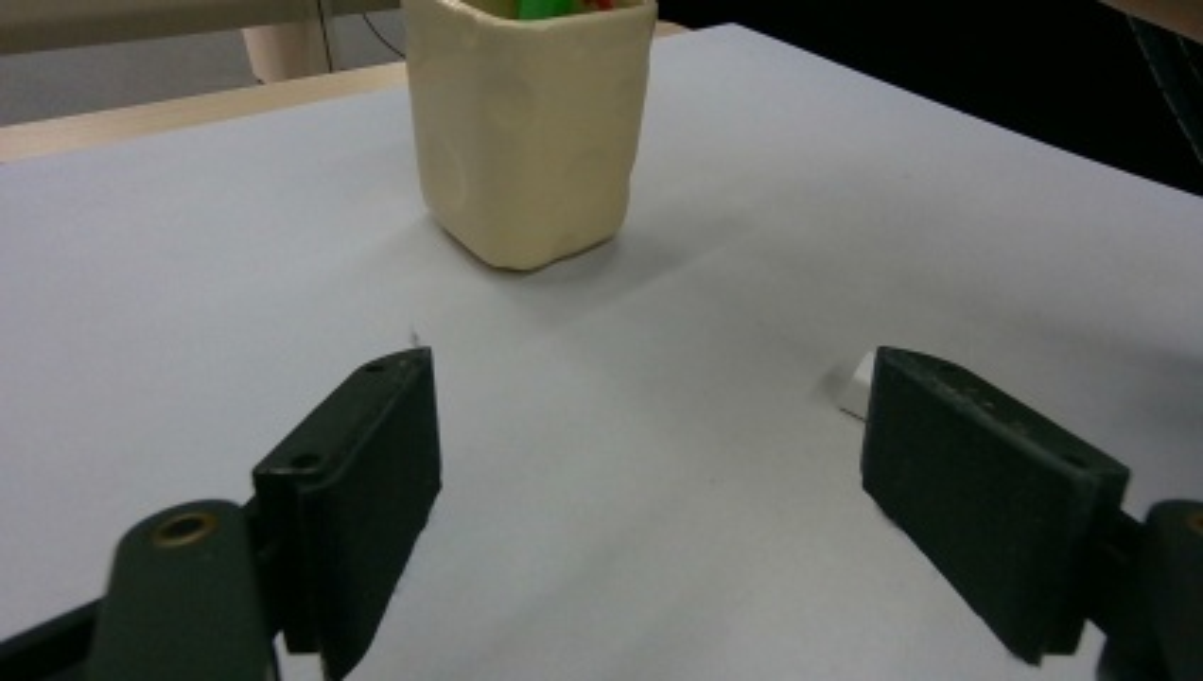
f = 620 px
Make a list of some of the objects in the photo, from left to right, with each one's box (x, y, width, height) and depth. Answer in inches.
- cream ceramic cup: [406, 0, 252, 270]; 9.1 in
- small white object: [837, 352, 40, 68]; 9.5 in

